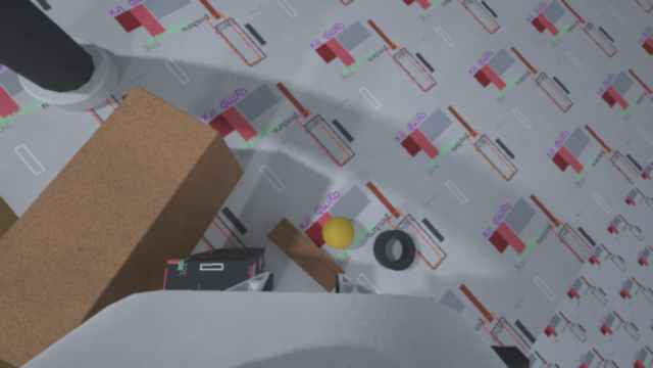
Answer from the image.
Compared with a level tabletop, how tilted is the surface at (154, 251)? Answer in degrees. 90°
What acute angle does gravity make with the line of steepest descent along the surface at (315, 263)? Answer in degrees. 90°
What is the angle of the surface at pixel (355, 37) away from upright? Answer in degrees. 90°
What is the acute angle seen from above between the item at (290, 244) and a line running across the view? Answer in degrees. 41°
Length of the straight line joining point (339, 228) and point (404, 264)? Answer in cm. 10.1 cm
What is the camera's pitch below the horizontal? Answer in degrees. 75°
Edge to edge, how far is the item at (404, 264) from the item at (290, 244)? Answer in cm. 4.5 cm
